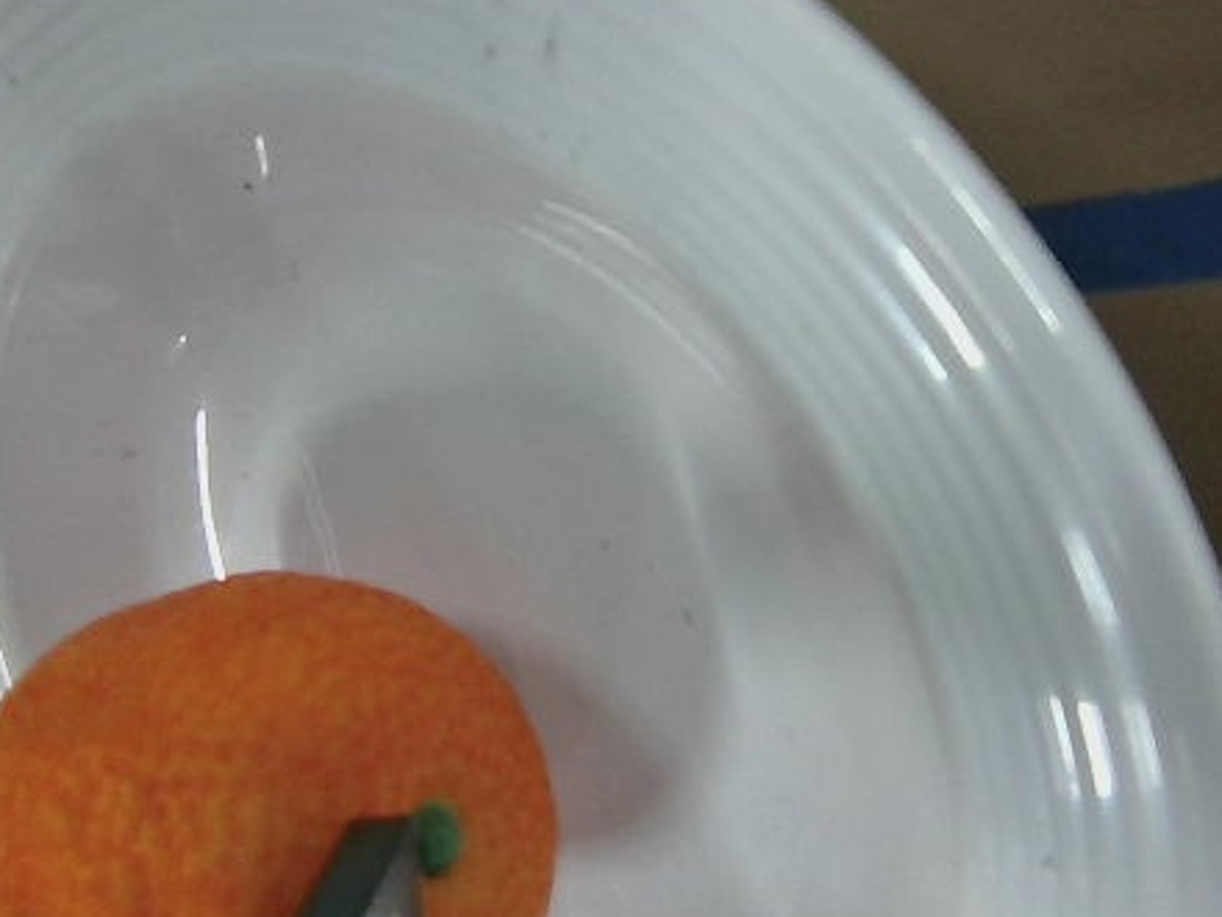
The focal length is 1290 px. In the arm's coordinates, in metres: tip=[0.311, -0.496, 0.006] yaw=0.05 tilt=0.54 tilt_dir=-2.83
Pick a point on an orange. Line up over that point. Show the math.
Orange: pixel (156, 796)
Where the gripper would land: (804, 841)
Offset right in the picture ≈ -0.048 m
Offset up in the picture ≈ 0.021 m
Picture right, in the arm's axes = (cos(yaw), sin(yaw)) = (cos(0.05), sin(0.05)) = (0.999, 0.050)
Picture up, in the arm's axes = (-sin(yaw), cos(yaw)) = (-0.050, 0.999)
Move = offset right × picture right + offset up × picture up = -0.048 × (0.999, 0.050) + 0.021 × (-0.050, 0.999) = (-0.049, 0.019) m
Goal = tip + move = (0.311, -0.496) + (-0.049, 0.019) = (0.262, -0.477) m
Distance to move = √((-0.049)² + 0.019²) = 0.053 m
Lined up to begin with (within 0.02 m)? 0.053 ≥ 0.02, so no
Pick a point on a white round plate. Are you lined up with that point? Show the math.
White round plate: pixel (354, 190)
Where the gripper would land: (804, 841)
Offset right in the picture ≈ -0.055 m
Offset up in the picture ≈ 0.080 m
Picture right, in the arm's axes = (cos(yaw), sin(yaw)) = (cos(0.05), sin(0.05)) = (0.999, 0.050)
Picture up, in the arm's axes = (-sin(yaw), cos(yaw)) = (-0.050, 0.999)
Move = offset right × picture right + offset up × picture up = -0.055 × (0.999, 0.050) + 0.080 × (-0.050, 0.999) = (-0.059, 0.077) m
Goal = tip + move = (0.311, -0.496) + (-0.059, 0.077) = (0.252, -0.419) m
Distance to move = √((-0.059)² + 0.077²) = 0.097 m
Lined up (within 0.02 m)? 0.097 ≥ 0.02, so no
